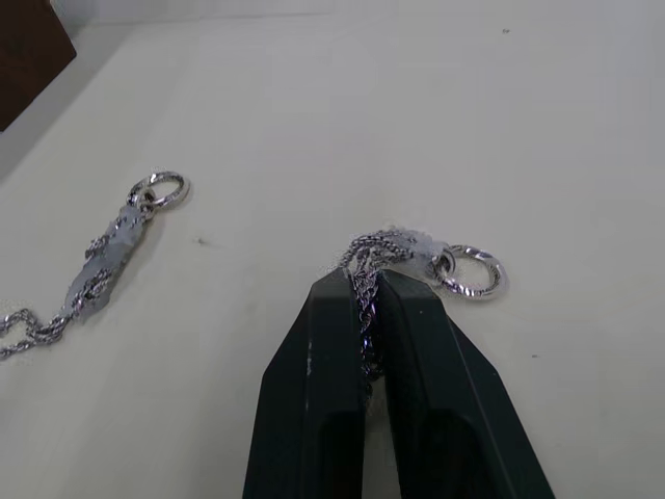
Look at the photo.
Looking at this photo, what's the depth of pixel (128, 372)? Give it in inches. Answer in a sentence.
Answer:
In camera coordinates, pixel (128, 372) has a depth of 4.1 in.
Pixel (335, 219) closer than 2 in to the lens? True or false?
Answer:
false
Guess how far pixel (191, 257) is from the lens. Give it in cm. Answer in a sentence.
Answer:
Pixel (191, 257) sits 12.7 cm from the camera.
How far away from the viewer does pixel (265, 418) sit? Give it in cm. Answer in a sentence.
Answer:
The depth of pixel (265, 418) is 6.0 cm.
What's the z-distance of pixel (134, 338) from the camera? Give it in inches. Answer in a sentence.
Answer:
The distance from the camera to pixel (134, 338) is 4.3 in.
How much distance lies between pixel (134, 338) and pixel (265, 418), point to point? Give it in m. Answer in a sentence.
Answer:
Pixel (134, 338) and pixel (265, 418) are 0.066 m apart.
